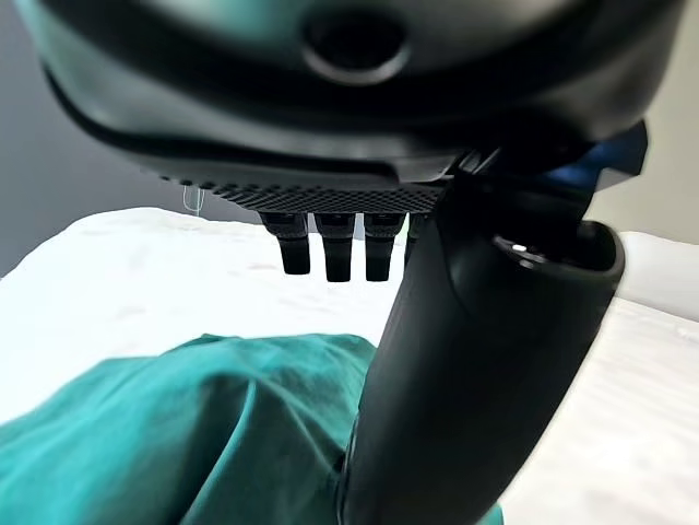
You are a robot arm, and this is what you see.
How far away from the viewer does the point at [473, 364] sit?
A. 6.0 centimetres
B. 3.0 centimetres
A.

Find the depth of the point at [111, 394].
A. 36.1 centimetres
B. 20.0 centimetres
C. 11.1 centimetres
C.

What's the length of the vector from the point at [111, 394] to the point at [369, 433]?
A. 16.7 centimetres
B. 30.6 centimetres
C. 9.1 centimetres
C.

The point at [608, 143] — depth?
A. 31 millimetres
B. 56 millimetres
B.

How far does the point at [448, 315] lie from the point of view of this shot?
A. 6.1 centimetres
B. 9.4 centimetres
A.

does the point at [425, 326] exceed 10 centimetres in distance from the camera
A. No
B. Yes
A.

